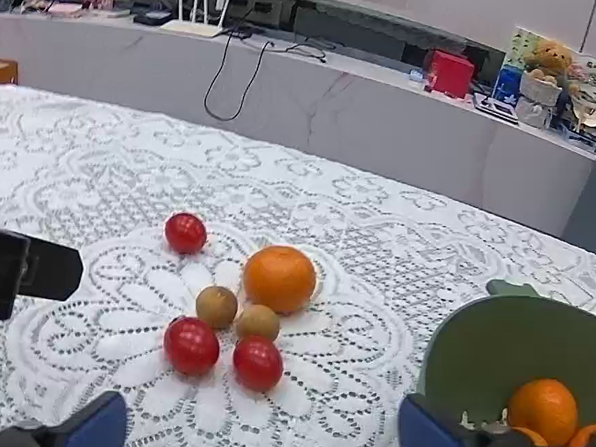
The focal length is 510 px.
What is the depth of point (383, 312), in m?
0.368
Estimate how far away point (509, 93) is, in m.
1.536
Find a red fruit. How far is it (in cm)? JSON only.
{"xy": [186, 233], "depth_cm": 37.2}
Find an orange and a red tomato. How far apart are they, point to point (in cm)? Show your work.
Orange: pixel (280, 278), depth ~ 32.6 cm
Red tomato: pixel (189, 343), depth ~ 27.8 cm
Gap across the image ~ 6.2 cm
Depth gap = 32.6 - 27.8 = 4.8 cm
Total distance = sqrt(gap across the image**2 + depth gap**2) = sqrt(6.2**2 + 4.8**2) = 7.8 cm
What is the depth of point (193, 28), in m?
1.582
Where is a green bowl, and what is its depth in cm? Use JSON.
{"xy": [505, 341], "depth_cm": 26.7}
